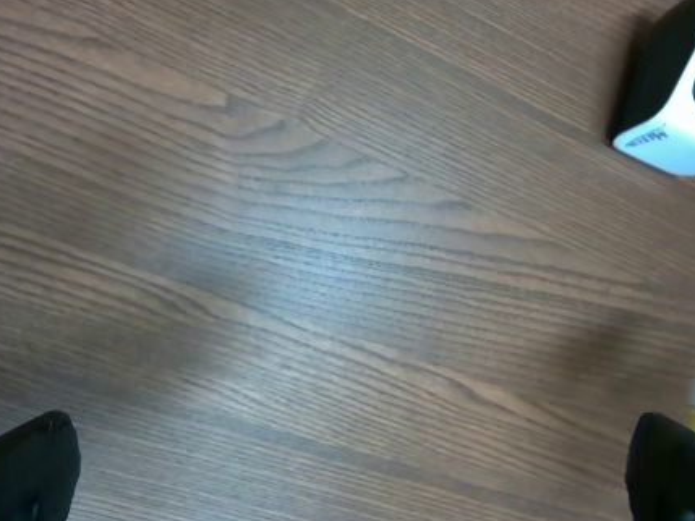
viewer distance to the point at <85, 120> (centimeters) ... 31.2
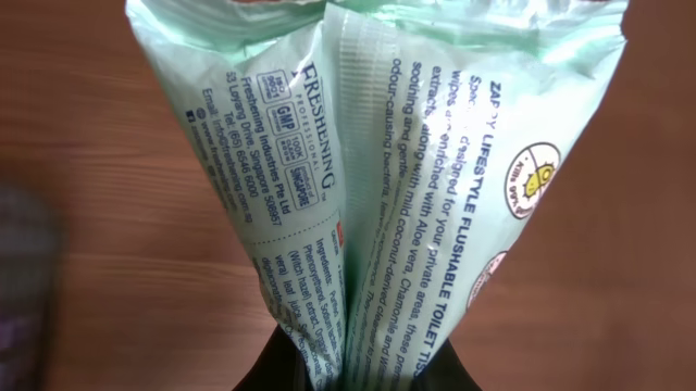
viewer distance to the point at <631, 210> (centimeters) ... 59.6
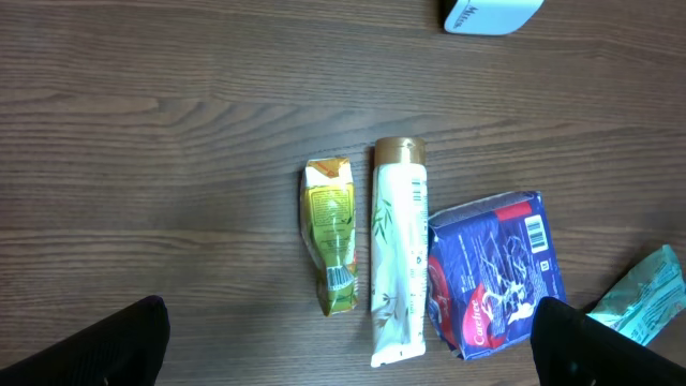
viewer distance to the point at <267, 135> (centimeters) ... 34.0
